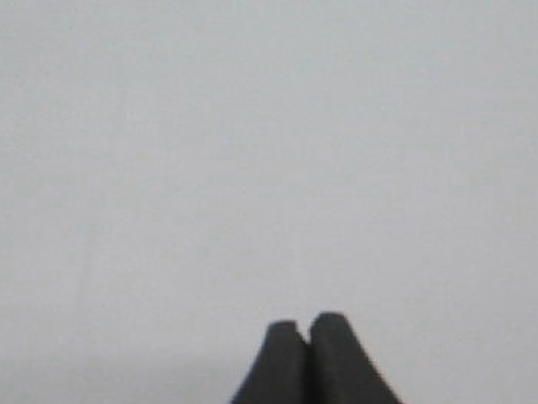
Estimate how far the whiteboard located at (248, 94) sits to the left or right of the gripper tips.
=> 2.4 centimeters left
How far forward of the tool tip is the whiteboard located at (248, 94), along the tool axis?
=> 19.1 centimeters
